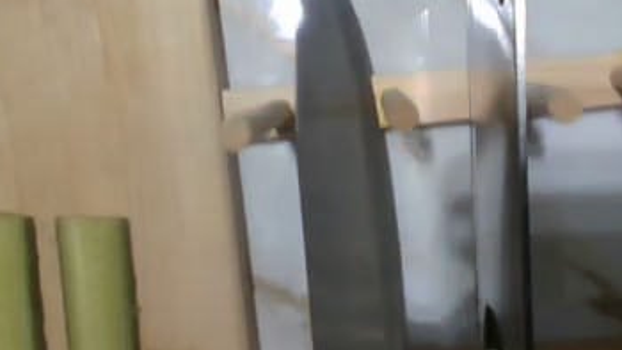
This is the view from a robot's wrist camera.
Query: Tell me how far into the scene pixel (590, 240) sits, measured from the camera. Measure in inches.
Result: about 12.4 inches
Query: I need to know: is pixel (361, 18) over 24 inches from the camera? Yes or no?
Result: no
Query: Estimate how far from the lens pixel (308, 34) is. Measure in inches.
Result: about 10.9 inches
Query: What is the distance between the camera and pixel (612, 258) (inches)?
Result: about 12.4 inches
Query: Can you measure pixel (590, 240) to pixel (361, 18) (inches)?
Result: about 5.0 inches
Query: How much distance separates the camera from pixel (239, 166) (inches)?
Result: about 12.5 inches
